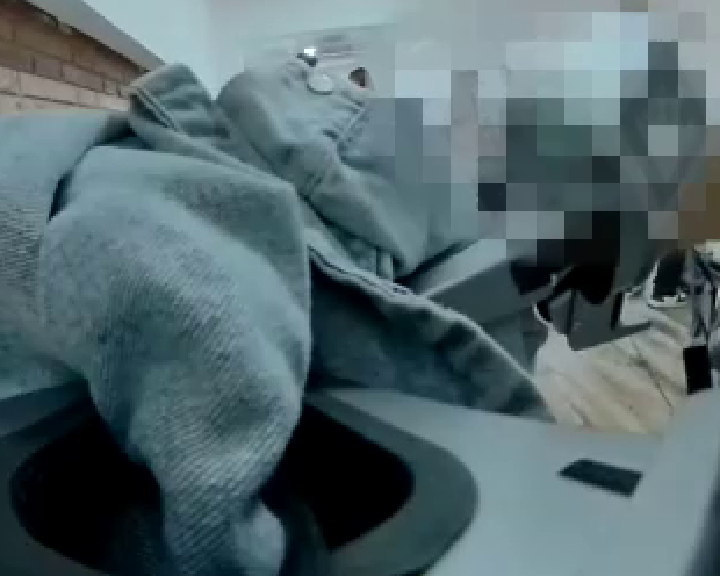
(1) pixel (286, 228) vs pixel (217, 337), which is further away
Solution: The farther one is pixel (286, 228).
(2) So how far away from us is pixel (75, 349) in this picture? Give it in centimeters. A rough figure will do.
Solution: Roughly 6 centimeters.
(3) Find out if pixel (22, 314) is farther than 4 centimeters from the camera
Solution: Yep.
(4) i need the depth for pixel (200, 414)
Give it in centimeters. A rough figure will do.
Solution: 7 centimeters from the camera.
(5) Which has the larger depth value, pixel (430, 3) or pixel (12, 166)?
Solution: Pixel (430, 3) lies farther out.
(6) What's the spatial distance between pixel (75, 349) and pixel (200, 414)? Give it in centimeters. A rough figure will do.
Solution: About 3 centimeters.
